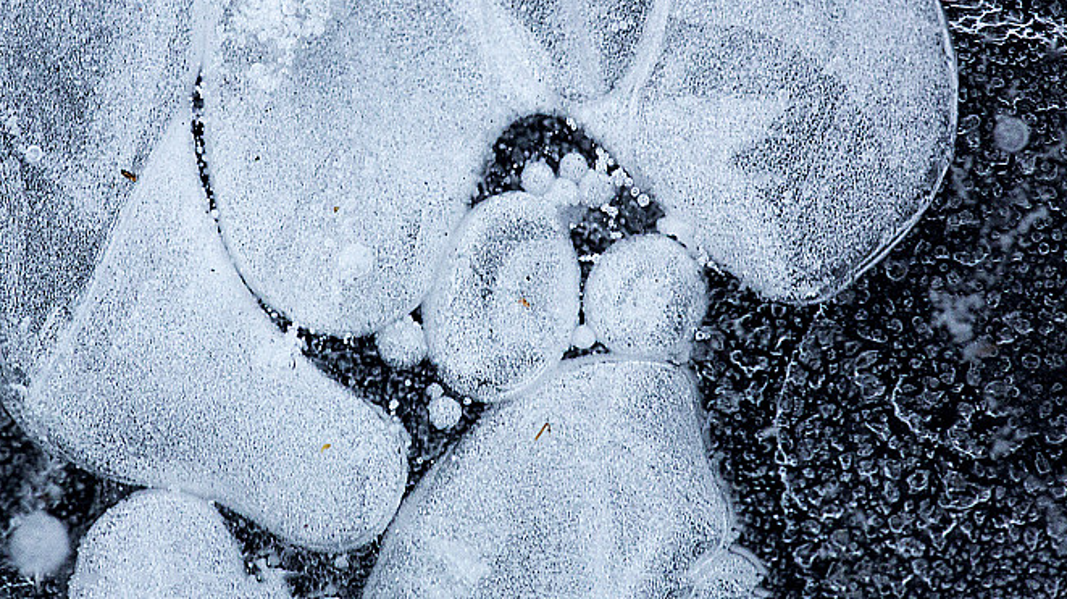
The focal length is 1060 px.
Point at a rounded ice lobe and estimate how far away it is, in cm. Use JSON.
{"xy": [569, 25], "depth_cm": 36.2}
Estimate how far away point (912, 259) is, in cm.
36.4
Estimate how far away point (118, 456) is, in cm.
35.9
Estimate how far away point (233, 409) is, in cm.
35.7
